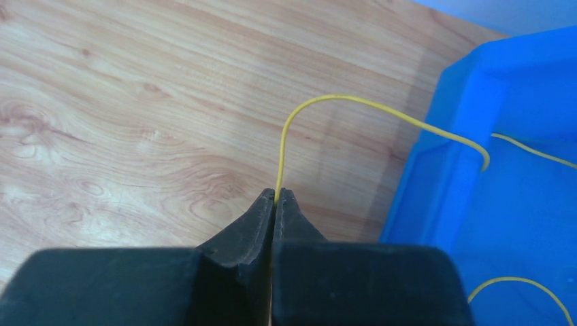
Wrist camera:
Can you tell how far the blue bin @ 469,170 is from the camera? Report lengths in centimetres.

11.2

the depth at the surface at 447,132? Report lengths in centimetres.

11.5

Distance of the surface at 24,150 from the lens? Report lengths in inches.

6.6

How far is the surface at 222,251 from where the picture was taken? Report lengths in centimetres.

7.2

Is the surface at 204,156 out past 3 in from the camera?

yes

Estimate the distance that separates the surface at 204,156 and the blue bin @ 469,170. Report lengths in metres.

0.129

